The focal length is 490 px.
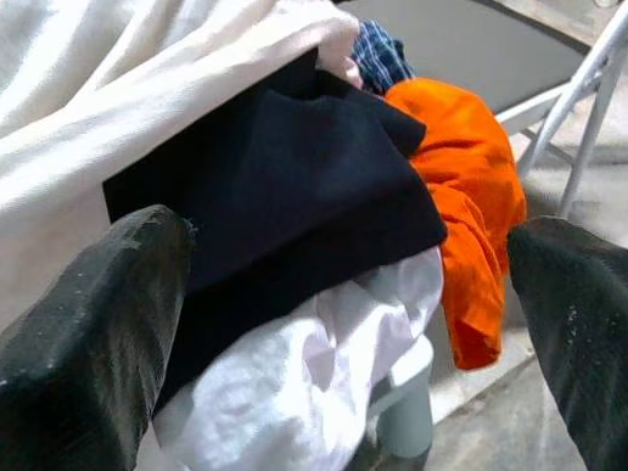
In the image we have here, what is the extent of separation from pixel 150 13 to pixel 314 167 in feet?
0.278

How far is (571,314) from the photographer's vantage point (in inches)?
3.00

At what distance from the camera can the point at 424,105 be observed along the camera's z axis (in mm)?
327

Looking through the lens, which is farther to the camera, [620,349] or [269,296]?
[269,296]

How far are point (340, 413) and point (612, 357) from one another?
15.6 centimetres

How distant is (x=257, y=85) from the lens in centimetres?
20.5

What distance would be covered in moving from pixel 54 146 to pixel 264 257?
8.8 cm

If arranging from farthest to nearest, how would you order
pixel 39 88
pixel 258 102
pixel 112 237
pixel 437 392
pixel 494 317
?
pixel 437 392
pixel 494 317
pixel 258 102
pixel 39 88
pixel 112 237

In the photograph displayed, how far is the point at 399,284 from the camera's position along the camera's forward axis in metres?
0.240

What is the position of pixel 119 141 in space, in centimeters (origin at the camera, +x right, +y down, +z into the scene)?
(-6.3, -3.1, 16.2)

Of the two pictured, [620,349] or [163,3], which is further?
[163,3]

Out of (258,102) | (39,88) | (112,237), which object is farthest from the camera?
(258,102)

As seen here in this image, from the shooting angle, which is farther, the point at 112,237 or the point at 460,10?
the point at 460,10

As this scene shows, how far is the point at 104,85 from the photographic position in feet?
0.559

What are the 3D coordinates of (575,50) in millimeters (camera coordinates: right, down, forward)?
(404, -286, 738)

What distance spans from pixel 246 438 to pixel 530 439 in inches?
28.50

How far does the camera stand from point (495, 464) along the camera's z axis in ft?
2.454

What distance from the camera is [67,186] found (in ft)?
0.511

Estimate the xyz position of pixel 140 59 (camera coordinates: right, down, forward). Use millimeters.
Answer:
(-64, -65, 181)

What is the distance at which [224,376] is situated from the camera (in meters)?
0.205

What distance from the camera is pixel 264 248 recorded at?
0.674 feet

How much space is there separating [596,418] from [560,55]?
790 millimetres

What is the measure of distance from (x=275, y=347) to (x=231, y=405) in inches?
1.12
